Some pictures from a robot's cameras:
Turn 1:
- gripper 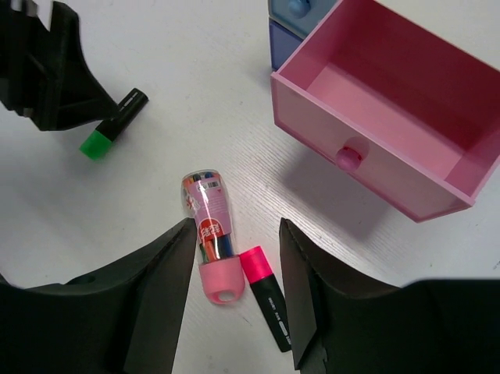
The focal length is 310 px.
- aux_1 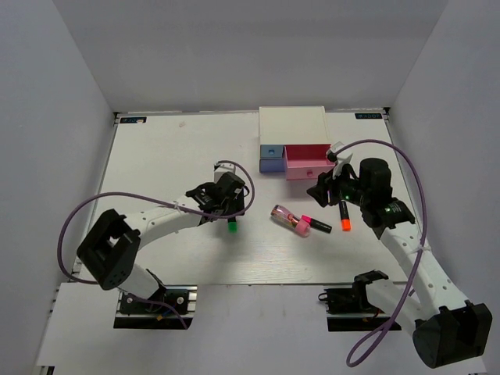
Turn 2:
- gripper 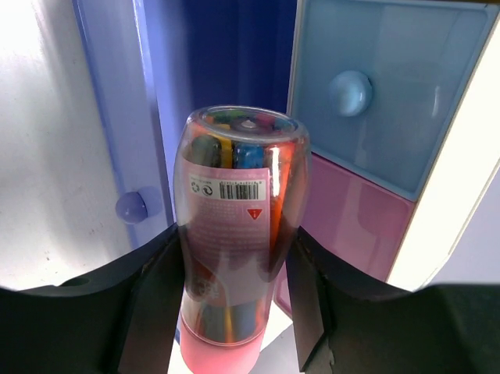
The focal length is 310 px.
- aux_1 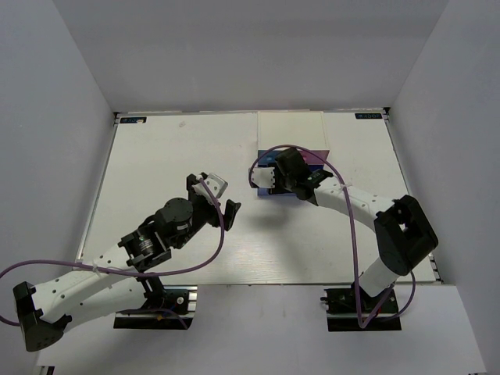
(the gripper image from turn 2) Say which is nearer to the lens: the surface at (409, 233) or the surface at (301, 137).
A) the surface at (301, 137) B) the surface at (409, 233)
A)
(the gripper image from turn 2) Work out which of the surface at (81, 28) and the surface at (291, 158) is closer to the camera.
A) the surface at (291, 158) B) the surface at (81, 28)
A)
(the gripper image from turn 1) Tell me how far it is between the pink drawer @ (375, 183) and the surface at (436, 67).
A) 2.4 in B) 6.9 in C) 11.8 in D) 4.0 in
D)
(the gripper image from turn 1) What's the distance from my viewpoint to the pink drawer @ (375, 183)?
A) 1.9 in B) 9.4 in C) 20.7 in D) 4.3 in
B)
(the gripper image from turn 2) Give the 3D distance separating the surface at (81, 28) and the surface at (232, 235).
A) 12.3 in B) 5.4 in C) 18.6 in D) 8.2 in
B)
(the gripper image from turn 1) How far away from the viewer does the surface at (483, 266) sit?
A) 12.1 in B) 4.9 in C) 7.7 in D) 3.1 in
A)
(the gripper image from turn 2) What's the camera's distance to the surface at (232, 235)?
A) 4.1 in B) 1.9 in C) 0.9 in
A)
